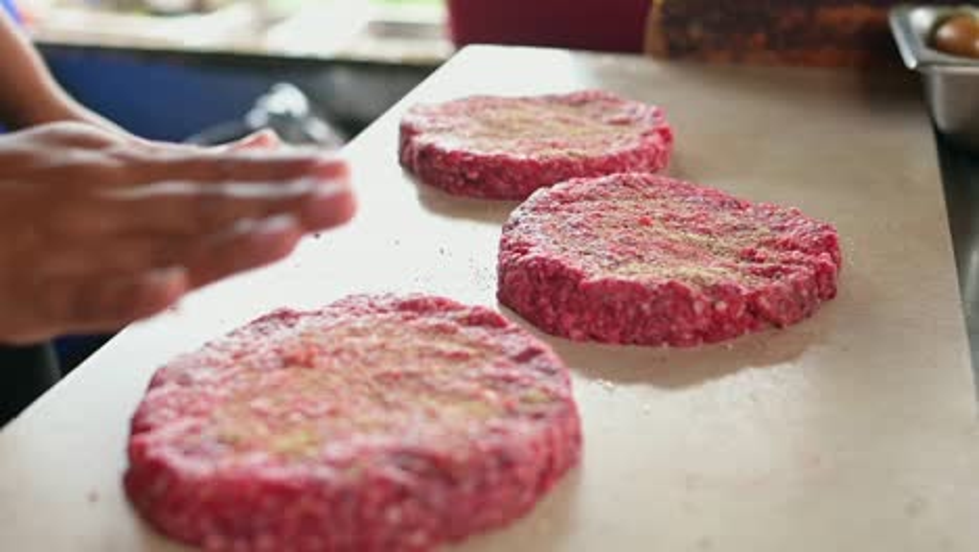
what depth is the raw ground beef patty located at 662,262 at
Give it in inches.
26.2 inches

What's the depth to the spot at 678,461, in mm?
597 millimetres

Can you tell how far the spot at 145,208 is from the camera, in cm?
57.4 centimetres

